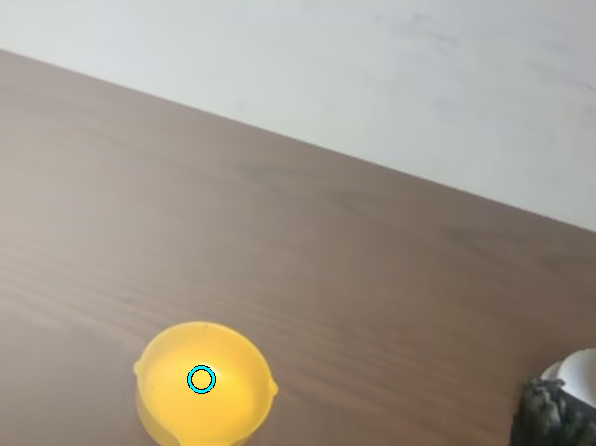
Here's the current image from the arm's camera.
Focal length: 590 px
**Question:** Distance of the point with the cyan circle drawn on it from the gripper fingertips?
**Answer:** 8.7 inches

